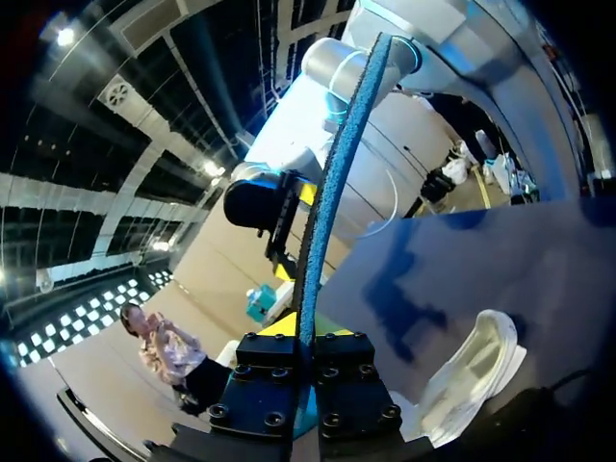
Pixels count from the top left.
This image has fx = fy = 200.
From where the picture was taken, the insole at (337,184) is about 2.8 in away.
For pixel (205,252) versus pixel (336,345), the deeper object is pixel (205,252).
Out of pixel (433,301) and pixel (254,279), the one further from the camera is pixel (254,279).
